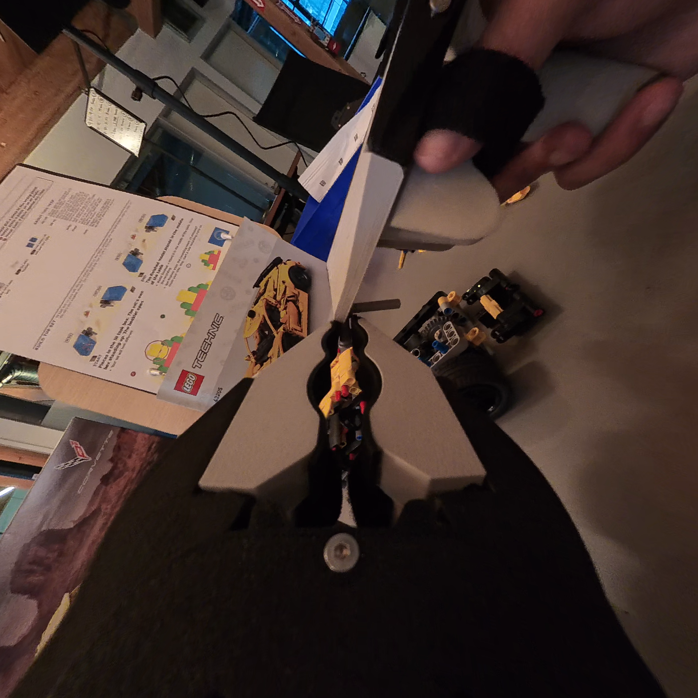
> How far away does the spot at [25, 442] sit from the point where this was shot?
around 2681 mm
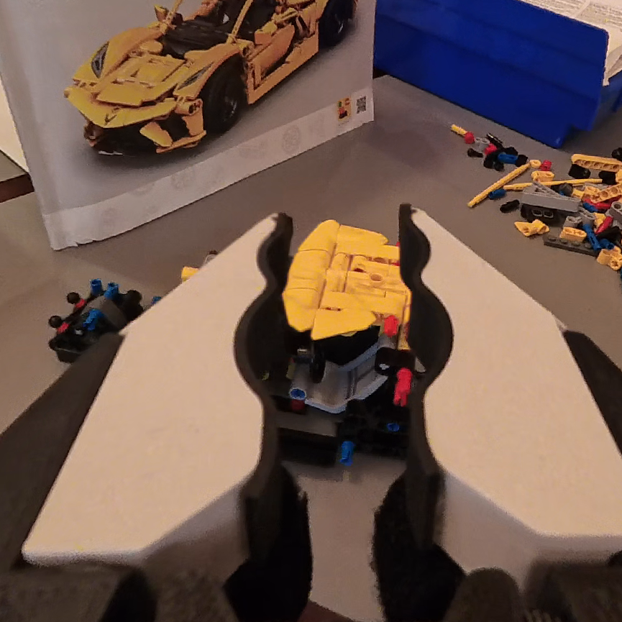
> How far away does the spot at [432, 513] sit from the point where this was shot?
around 74 mm
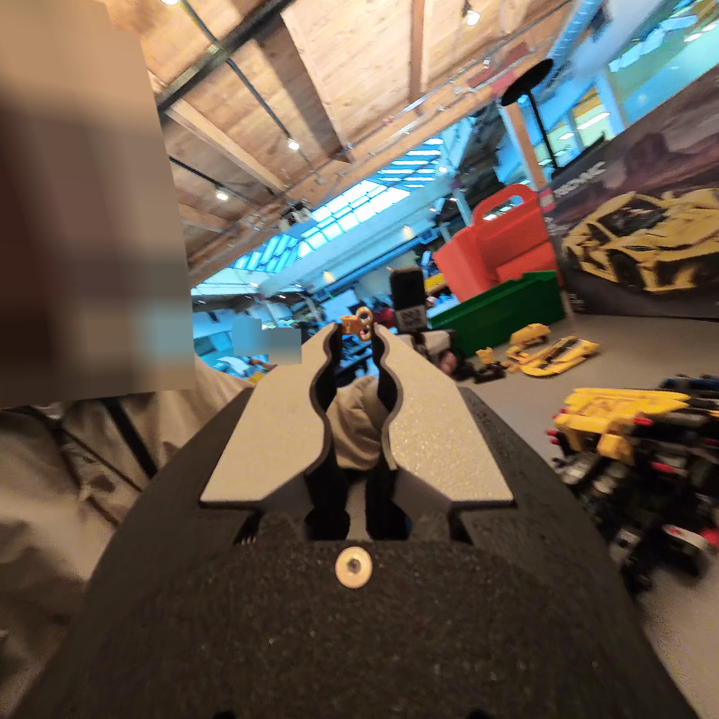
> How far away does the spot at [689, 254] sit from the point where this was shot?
around 370 mm
